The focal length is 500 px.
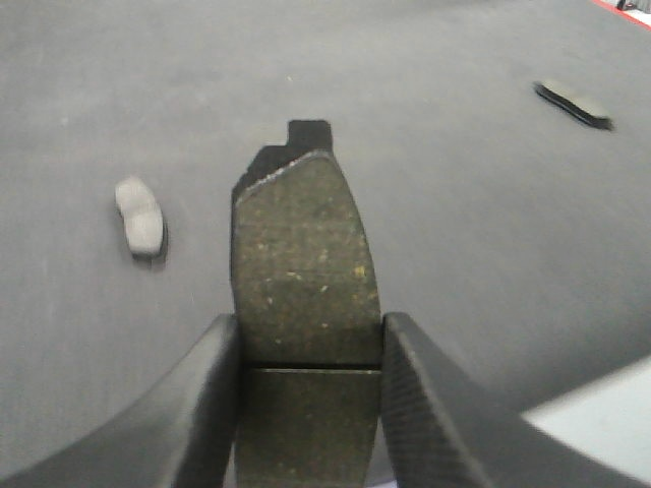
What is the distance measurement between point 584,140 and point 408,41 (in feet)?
1.000

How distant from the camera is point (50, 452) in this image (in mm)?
324

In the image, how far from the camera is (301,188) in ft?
0.372

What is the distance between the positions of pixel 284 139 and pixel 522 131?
0.921 feet

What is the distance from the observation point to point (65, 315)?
39.4 centimetres

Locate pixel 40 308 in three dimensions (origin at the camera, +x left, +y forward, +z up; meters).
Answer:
(0.213, 0.397, -0.068)

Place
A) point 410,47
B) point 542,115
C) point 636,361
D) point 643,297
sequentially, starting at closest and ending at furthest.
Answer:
point 636,361
point 643,297
point 542,115
point 410,47

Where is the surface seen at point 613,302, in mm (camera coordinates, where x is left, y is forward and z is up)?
(-257, 430, -69)

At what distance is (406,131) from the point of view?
0.586 m

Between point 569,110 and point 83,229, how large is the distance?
56.9 centimetres

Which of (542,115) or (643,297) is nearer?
(643,297)

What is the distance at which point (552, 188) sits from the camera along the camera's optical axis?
20.58 inches

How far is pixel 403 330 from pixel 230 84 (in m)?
0.593

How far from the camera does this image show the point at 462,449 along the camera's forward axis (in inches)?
2.66

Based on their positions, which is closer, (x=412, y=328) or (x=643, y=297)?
(x=412, y=328)

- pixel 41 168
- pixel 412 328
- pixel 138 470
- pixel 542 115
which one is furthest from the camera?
pixel 542 115

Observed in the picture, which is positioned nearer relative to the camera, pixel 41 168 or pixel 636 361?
pixel 636 361

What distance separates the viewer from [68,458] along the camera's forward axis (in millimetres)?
66

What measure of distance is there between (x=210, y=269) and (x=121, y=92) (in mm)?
321

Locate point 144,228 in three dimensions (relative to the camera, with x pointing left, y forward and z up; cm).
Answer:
(14.7, 44.3, -0.6)

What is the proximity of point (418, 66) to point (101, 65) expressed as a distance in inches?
16.96

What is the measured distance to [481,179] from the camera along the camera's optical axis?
52.9cm

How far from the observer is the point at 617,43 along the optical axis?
77.8cm
